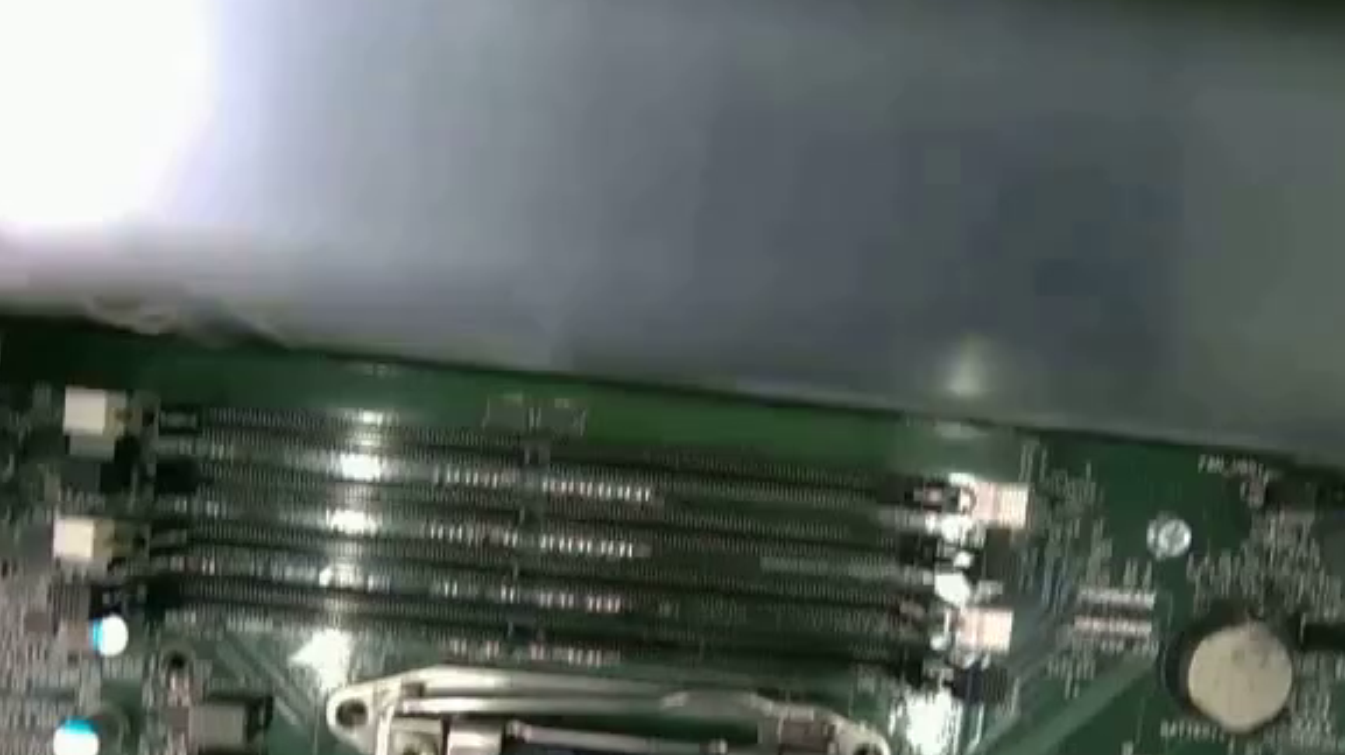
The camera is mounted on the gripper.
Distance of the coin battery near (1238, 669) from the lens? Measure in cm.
17.0cm
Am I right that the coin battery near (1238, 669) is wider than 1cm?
yes
